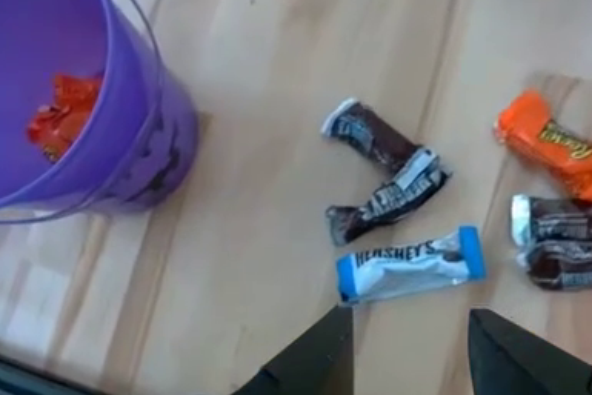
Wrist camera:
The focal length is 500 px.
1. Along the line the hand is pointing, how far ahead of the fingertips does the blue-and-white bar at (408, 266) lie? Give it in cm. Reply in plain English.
The forward distance from the fingertips along the approach axis to the blue-and-white bar at (408, 266) is 17.1 centimetres.
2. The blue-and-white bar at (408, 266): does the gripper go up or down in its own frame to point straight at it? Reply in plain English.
For pointing at the blue-and-white bar at (408, 266), the required vertical shift in the gripper's own frame is down.
